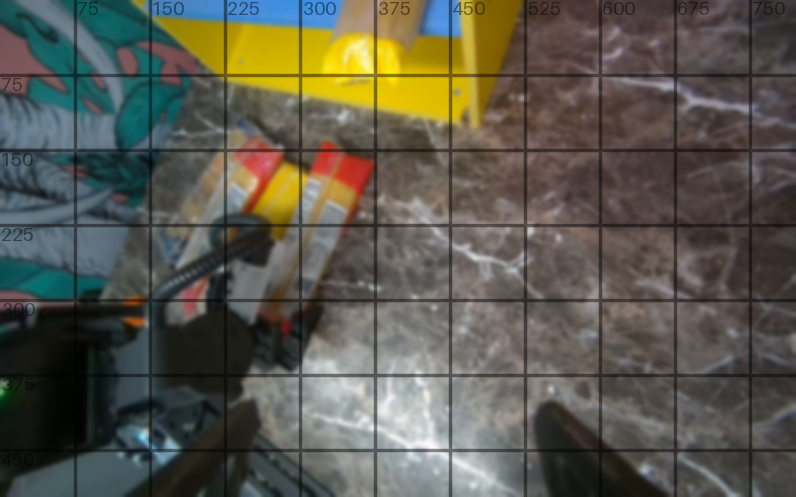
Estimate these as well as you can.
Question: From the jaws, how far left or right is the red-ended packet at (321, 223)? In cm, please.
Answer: left by 10.7 cm

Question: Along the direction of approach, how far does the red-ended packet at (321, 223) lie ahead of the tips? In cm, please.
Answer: 31.1 cm

